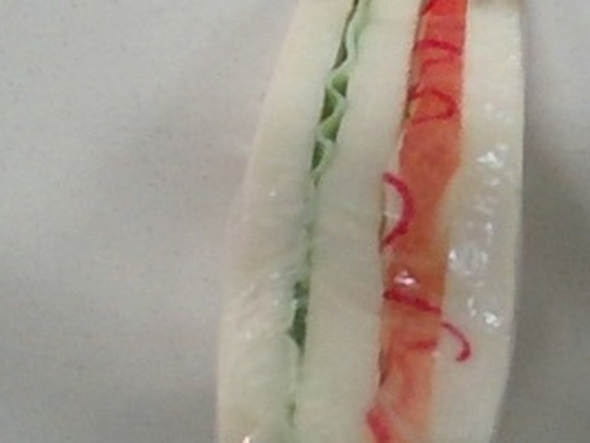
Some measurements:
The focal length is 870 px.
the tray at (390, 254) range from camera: Not found.
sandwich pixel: (384, 292)
